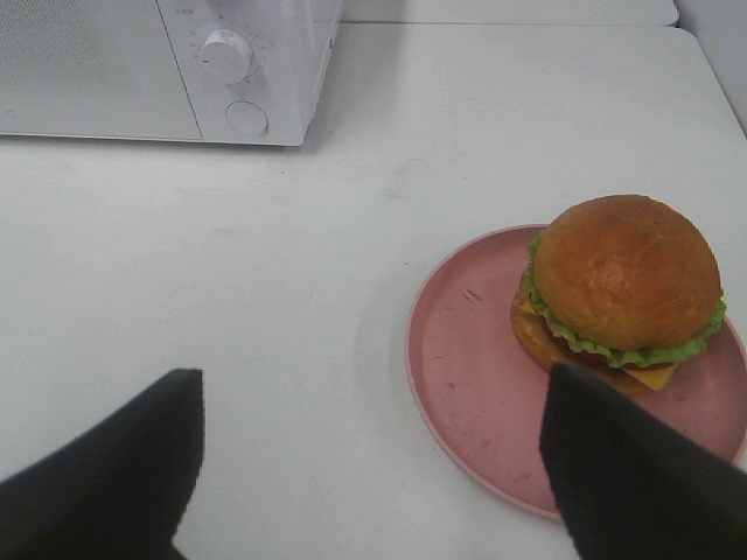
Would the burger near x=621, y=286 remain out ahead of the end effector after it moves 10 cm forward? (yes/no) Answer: yes
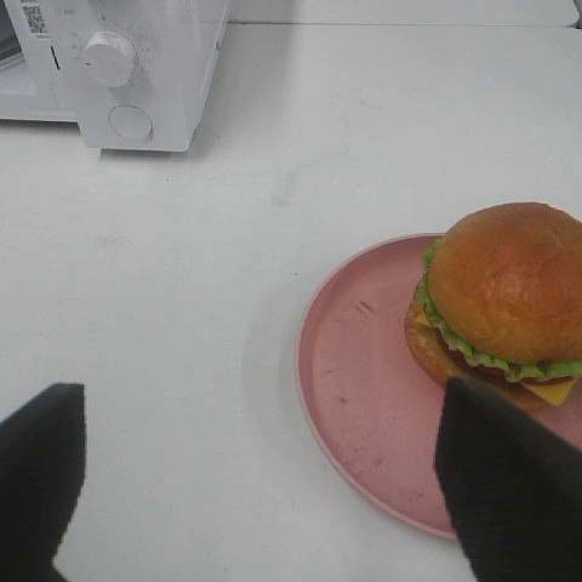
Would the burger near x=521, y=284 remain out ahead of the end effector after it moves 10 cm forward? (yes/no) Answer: yes
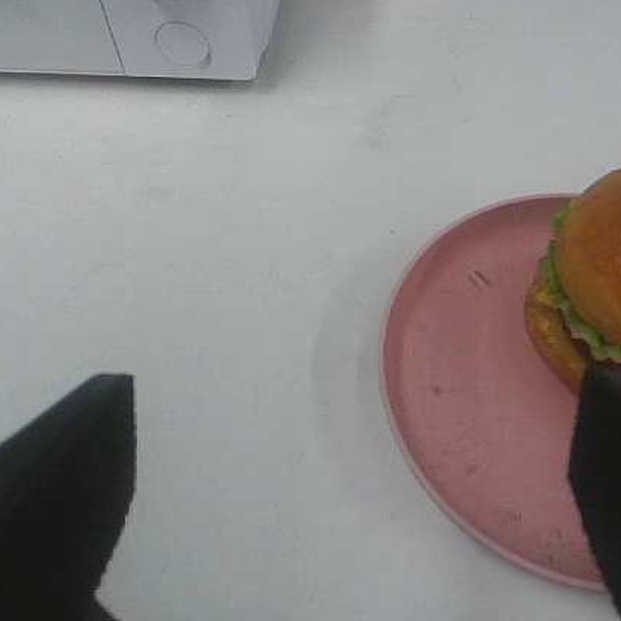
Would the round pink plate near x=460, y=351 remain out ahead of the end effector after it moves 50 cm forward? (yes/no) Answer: no
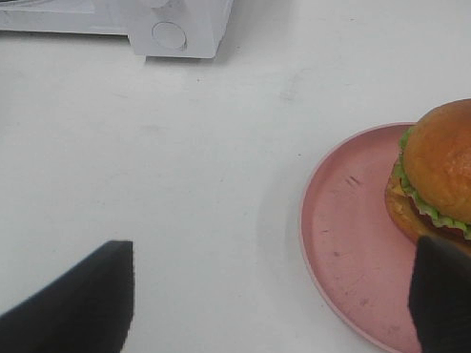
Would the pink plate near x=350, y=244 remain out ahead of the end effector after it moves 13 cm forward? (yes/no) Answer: yes
